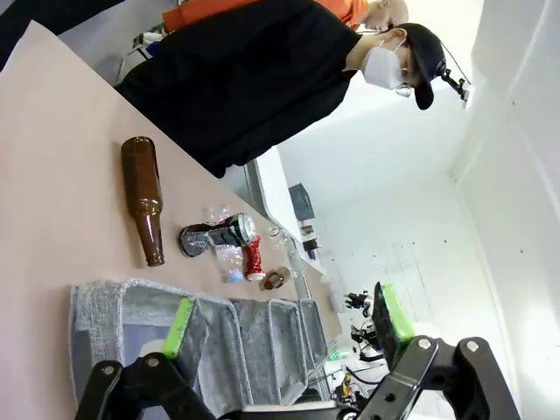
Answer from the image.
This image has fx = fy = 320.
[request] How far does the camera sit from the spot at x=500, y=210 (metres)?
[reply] 2.53
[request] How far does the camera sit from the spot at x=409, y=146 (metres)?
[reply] 2.96
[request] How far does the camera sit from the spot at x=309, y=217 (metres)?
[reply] 2.52
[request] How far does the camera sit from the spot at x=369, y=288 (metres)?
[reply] 3.65
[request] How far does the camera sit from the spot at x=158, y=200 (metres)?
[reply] 0.44
